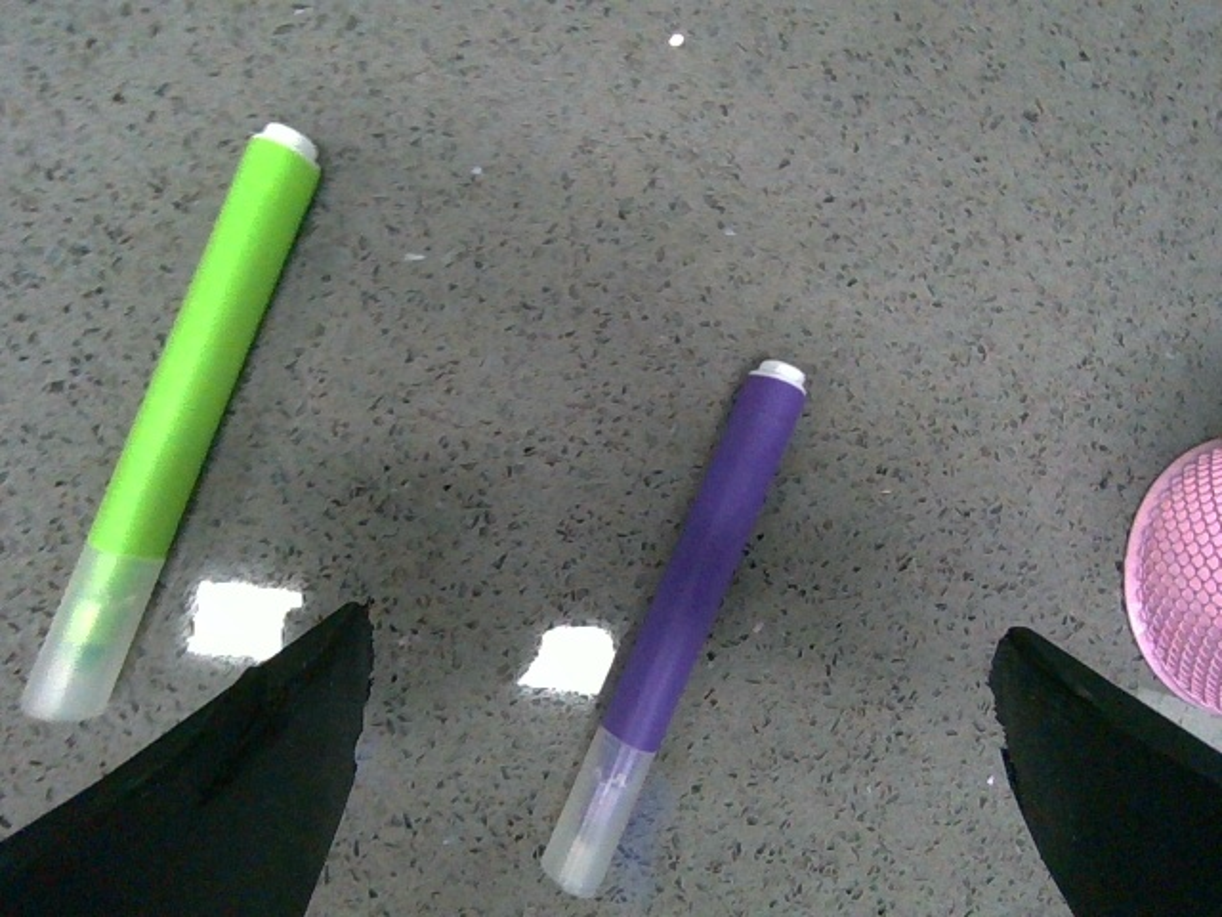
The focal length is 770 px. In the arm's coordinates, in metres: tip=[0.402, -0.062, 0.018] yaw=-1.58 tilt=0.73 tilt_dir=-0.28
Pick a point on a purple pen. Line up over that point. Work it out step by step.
Purple pen: at (682, 612)
Where the gripper would land: (564, 616)
Offset right in the image ≈ 0.026 m
Offset up in the image ≈ 0.001 m
Image right, in the arm's axes = (cos(yaw), sin(yaw)) = (cos(-1.58), sin(-1.58)) = (-0.009, -1.000)
Image up, in the arm's axes = (-sin(yaw), cos(yaw)) = (1.000, -0.009)
Move = offset right · image right + offset up · image up = 0.026 · (-0.009, -1.000) + 0.001 · (1.000, -0.009) = (0.001, -0.026) m
New position = tip + move = (0.402, -0.062) + (0.001, -0.026) = (0.403, -0.088) m
Length of the move = √(0.001² + (-0.026)²) = 0.026 m
Lined up before the move (within 0.02 m)? 0.026 ≥ 0.02, so no
